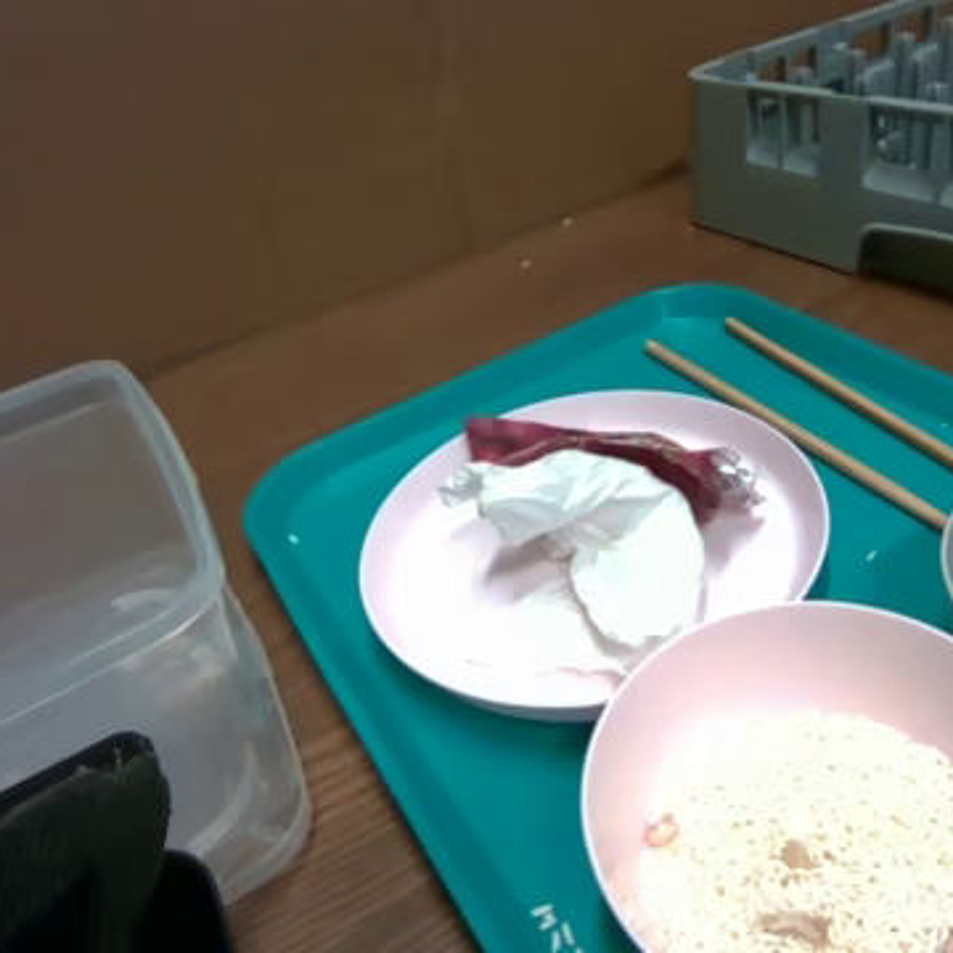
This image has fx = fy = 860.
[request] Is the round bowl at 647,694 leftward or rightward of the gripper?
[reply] right
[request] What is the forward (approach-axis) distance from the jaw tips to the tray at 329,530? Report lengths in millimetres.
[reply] 276 mm
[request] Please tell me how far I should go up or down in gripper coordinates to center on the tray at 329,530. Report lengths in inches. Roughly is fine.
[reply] down by 5 in
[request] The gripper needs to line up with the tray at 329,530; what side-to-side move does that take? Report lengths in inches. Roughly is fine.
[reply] left by 5 in
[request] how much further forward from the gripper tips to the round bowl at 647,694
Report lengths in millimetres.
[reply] 129 mm
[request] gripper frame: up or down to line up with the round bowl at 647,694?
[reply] down
